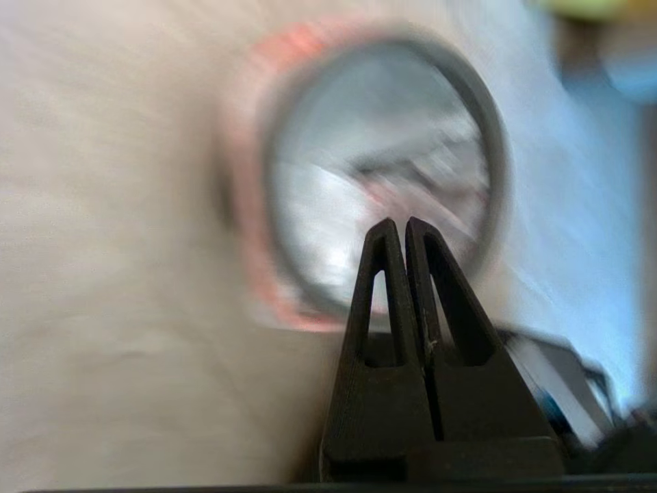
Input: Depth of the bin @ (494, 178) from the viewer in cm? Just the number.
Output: 42.8
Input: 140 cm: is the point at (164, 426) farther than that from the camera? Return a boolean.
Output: false
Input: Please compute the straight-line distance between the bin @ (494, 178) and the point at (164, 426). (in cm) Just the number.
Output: 51.3
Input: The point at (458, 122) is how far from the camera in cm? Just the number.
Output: 41.9
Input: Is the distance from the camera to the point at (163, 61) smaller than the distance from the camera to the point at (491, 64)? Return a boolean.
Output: true
